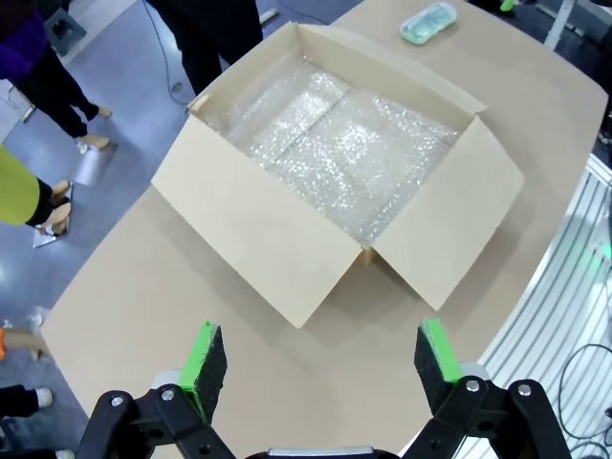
The teal case at (427, 21) and the surface at (563, 51) differ in depth, and the closer of them is the teal case at (427, 21).
A string stretched from the surface at (73, 24) to the teal case at (427, 21) would measure 3267 mm.
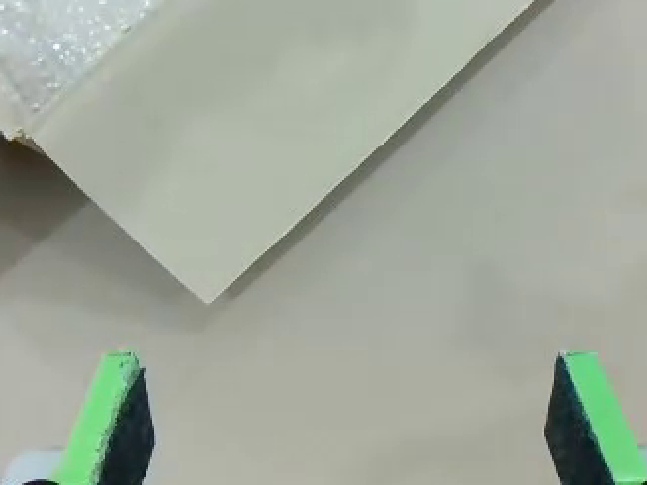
The surface at (264, 26) and the surface at (576, 187) differ in depth, and the closer of them is the surface at (264, 26).
A string stretched from the surface at (190, 357) to the surface at (446, 355) would measure 141 mm.
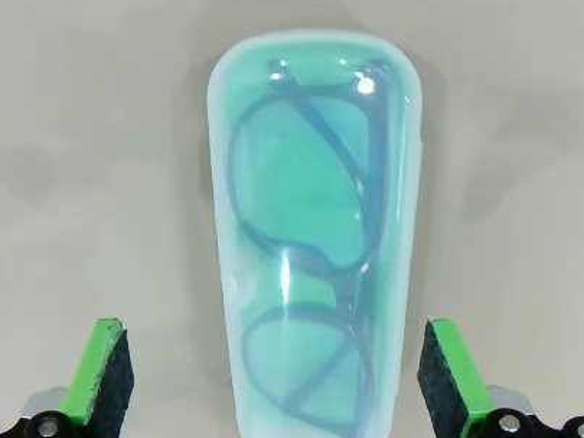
The surface at (157, 343) and the surface at (204, 36) differ in depth, and the closer of them is the surface at (204, 36).
A string stretched from the surface at (388, 175) to the surface at (204, 36) would measure 75 mm.
